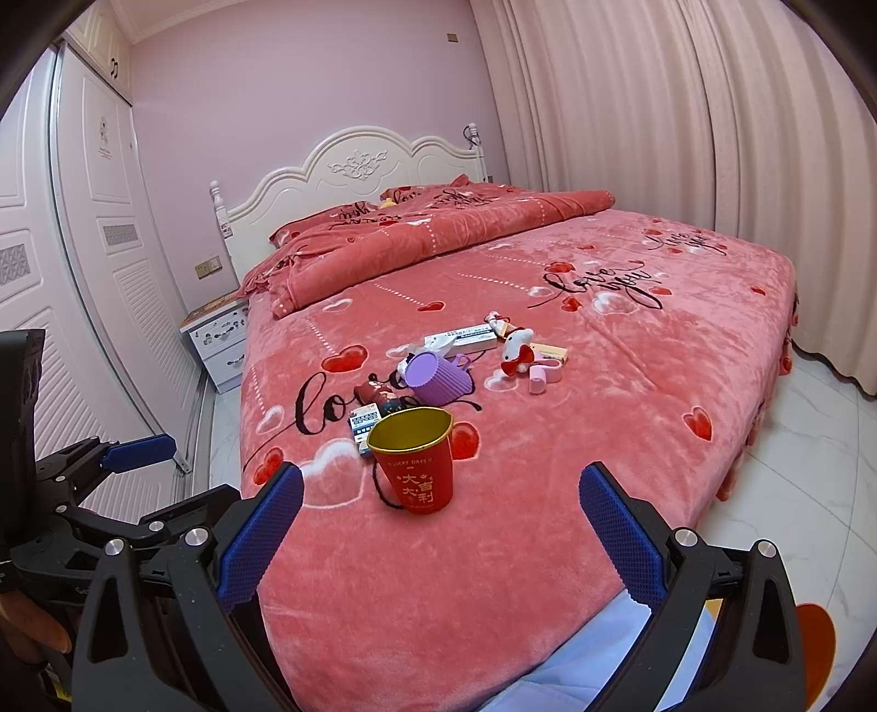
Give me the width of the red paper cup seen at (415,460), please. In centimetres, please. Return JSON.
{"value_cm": 6.3}

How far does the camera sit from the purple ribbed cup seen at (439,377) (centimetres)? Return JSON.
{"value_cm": 41.6}

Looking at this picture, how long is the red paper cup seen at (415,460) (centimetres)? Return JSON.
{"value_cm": 9.5}

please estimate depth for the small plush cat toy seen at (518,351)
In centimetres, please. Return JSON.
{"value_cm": 43.8}

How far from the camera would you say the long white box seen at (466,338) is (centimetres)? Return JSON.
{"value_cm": 52.8}

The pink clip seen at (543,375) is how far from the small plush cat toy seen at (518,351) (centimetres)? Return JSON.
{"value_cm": 5.2}

